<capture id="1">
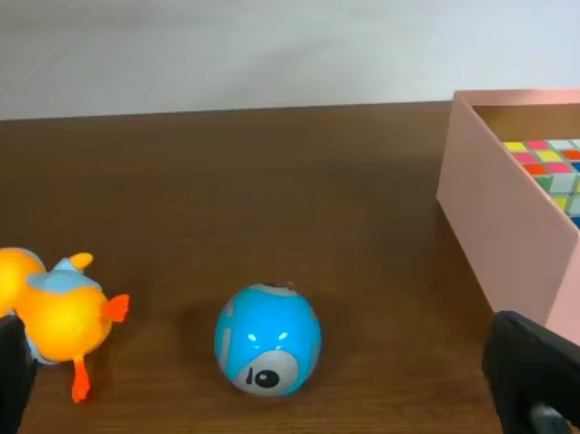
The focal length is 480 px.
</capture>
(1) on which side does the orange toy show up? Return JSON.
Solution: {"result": "left"}
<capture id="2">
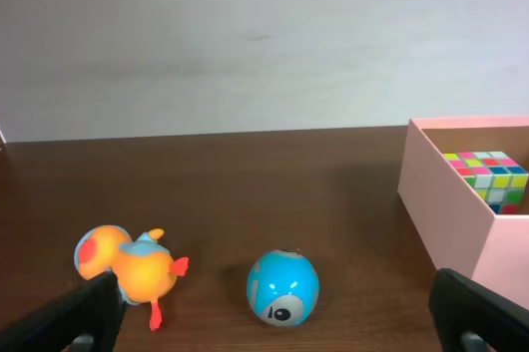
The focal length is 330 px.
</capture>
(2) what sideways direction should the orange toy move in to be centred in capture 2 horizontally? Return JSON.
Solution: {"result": "right"}
